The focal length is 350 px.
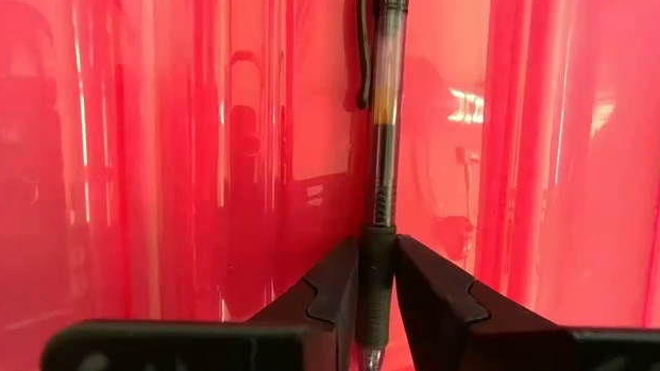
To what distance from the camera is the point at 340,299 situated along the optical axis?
2.59 inches

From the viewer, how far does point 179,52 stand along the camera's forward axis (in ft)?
0.262

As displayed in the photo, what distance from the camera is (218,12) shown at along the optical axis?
8.2 cm

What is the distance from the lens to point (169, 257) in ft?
0.274

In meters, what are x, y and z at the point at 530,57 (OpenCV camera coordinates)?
(0.066, -0.042, 0.113)

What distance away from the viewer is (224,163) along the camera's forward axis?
85mm

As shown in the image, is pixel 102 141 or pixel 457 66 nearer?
pixel 102 141

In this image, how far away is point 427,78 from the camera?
0.102 metres

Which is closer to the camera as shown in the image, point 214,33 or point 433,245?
point 214,33

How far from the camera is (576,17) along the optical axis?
4.46 inches

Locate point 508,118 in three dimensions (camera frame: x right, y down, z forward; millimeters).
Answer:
(60, -22, 114)

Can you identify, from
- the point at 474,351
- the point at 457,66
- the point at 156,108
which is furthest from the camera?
the point at 457,66

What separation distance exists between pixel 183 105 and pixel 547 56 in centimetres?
11.4

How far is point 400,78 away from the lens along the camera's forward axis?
92 mm

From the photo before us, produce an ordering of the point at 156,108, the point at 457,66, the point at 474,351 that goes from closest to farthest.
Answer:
the point at 474,351 → the point at 156,108 → the point at 457,66

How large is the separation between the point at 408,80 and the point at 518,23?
0.149ft

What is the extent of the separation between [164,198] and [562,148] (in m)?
0.127

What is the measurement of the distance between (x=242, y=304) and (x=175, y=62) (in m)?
0.063

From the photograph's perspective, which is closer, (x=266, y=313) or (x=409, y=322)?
(x=266, y=313)

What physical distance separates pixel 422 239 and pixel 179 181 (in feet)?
0.237

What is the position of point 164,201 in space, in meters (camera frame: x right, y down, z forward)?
(-0.039, 0.004, 0.081)

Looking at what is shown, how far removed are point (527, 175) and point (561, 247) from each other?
3.0 cm

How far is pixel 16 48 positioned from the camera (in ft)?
0.234
